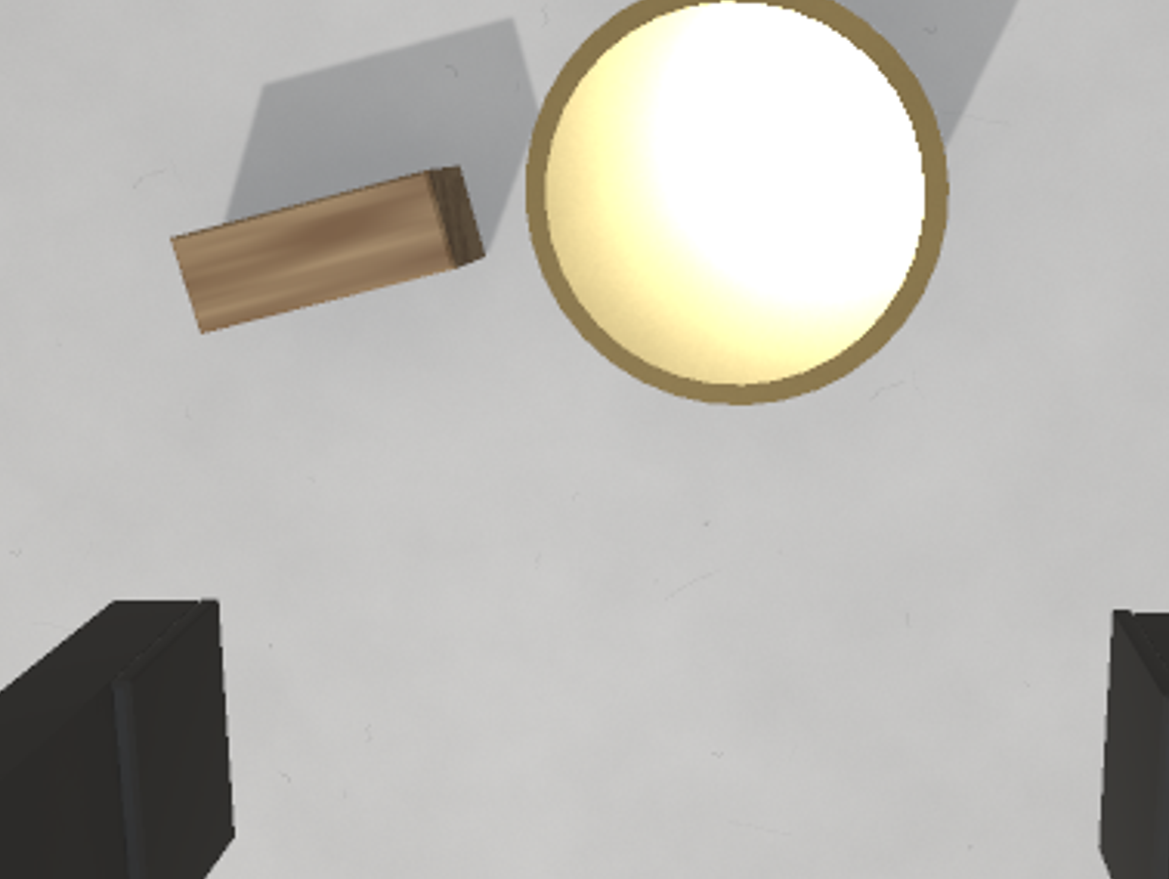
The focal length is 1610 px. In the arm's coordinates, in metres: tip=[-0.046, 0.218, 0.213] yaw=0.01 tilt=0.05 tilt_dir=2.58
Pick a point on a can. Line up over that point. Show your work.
Can: at (737, 190)
Going straight down, the gripper lands at: (782, 347)
Gap right in the picture ≈ -0.002 m
Gap up in the picture ≈ 0.041 m
Picture right, in the arm's axes = (cos(yaw), sin(yaw)) = (cos(0.01), sin(0.01)) = (1.000, 0.010)
Picture up, in the arm's axes = (-sin(yaw), cos(yaw)) = (-0.010, 1.000)
Move = gap right · picture right + gap up · picture up = -0.002 · (1.000, 0.010) + 0.041 · (-0.010, 1.000) = (-0.002, 0.041) m
New position = tip + move = (-0.046, 0.218) + (-0.002, 0.041) = (-0.048, 0.259) m
Length of the move = √((-0.002)² + 0.041²) = 0.041 m
Already lined up (within 0.02 m)? 0.041 ≥ 0.02, so no
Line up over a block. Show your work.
Block: at (329, 249)
Going straight down, the gripper lands at: (782, 347)
Gap right in the picture ≈ -0.096 m
Gap up in the picture ≈ 0.023 m
Picture right, in the arm's axes = (cos(yaw), sin(yaw)) = (cos(0.01), sin(0.01)) = (1.000, 0.010)
Picture up, in the arm's axes = (-sin(yaw), cos(yaw)) = (-0.010, 1.000)
Move = gap right · picture right + gap up · picture up = -0.096 · (1.000, 0.010) + 0.023 · (-0.010, 1.000) = (-0.096, 0.022) m
New position = tip + move = (-0.046, 0.218) + (-0.096, 0.022) = (-0.142, 0.240) m
Length of the move = √((-0.096)² + 0.022²) = 0.098 m
Already lined up (within 0.02 m)? 0.098 ≥ 0.02, so no
